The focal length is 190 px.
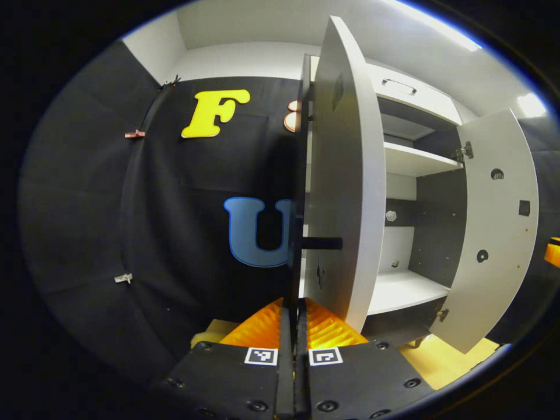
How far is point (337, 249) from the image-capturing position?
128 mm

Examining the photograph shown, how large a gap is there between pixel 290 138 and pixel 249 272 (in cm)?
64.0

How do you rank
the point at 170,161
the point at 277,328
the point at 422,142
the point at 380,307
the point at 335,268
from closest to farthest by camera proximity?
the point at 277,328
the point at 335,268
the point at 380,307
the point at 422,142
the point at 170,161

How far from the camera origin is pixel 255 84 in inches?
27.55

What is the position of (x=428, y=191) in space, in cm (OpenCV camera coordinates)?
(55.2, -8.2, 53.4)

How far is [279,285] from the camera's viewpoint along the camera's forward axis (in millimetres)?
725

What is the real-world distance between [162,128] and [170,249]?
608 mm

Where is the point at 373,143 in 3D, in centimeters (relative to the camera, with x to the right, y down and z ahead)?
(5.3, -4.4, 9.1)

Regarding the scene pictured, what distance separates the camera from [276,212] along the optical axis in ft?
2.34

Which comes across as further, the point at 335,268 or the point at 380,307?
the point at 380,307

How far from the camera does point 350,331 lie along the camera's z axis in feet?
0.25

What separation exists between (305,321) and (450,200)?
627 mm

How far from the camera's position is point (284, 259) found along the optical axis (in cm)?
72.1

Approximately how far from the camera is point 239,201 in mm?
702

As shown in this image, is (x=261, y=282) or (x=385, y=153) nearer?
(x=385, y=153)

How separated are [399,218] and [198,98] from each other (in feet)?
3.47

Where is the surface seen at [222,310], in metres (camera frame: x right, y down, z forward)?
(-0.272, 0.521, 0.714)

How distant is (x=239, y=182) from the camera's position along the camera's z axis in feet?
2.30

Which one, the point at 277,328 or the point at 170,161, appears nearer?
the point at 277,328

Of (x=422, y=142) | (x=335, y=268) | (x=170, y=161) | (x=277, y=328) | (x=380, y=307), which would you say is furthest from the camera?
(x=170, y=161)

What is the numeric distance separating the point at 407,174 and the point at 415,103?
1.106 ft

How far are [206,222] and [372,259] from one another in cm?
69.3

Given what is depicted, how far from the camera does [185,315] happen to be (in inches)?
27.48
